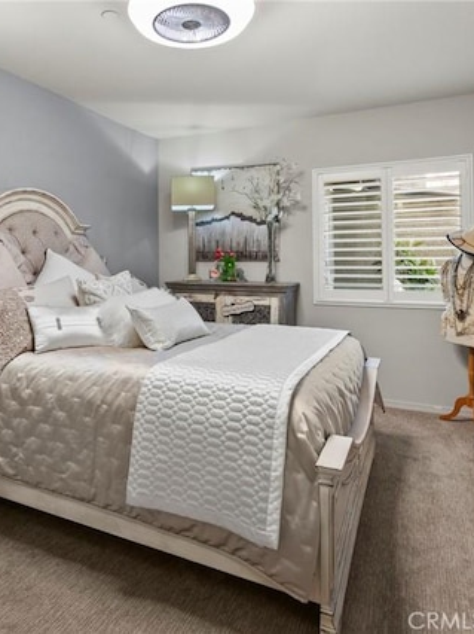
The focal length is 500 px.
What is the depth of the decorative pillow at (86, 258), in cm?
387.5
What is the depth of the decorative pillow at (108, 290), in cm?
320.9
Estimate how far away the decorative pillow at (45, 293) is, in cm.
301.6
